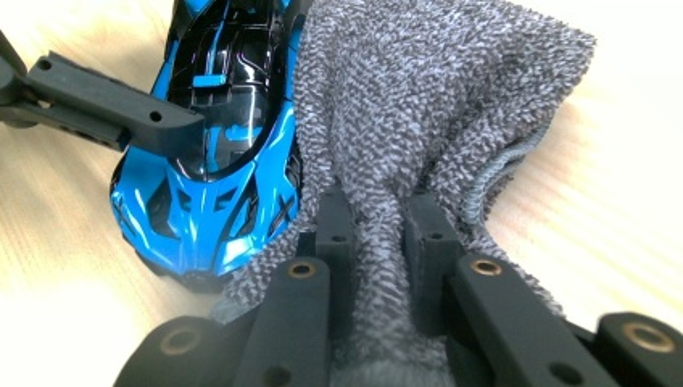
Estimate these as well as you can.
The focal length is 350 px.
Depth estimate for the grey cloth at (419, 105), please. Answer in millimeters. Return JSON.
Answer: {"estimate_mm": 83}
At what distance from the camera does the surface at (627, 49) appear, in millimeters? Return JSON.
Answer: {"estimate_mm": 142}
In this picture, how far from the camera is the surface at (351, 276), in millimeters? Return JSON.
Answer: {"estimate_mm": 70}
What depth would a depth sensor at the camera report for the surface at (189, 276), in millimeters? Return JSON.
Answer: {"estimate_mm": 112}
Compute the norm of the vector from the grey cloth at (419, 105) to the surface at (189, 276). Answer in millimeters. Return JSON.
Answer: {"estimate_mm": 87}
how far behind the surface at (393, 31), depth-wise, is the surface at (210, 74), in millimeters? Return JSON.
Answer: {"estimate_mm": 24}
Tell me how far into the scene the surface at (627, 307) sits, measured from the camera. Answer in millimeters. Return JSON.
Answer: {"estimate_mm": 103}
